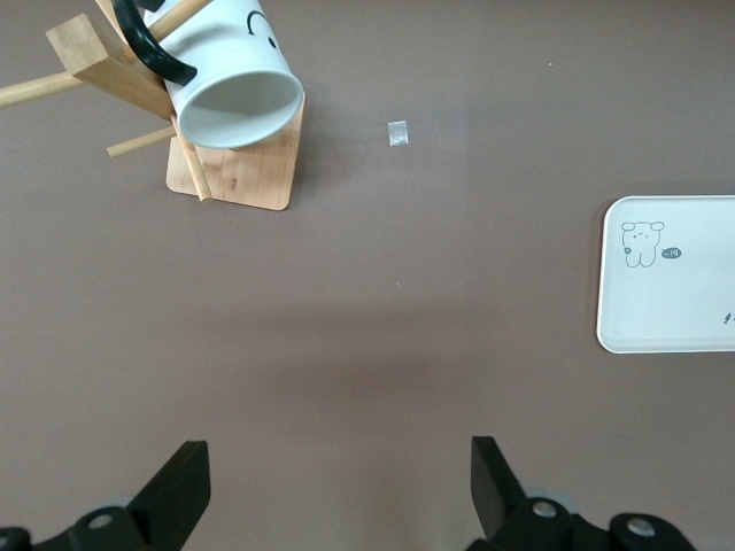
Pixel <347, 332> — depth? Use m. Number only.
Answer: 0.619
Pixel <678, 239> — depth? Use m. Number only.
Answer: 0.610
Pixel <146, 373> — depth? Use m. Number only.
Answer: 0.621
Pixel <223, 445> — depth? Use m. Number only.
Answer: 0.640
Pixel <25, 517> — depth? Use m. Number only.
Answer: 0.648
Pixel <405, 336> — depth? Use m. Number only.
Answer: 0.622
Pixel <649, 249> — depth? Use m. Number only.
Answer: 0.611
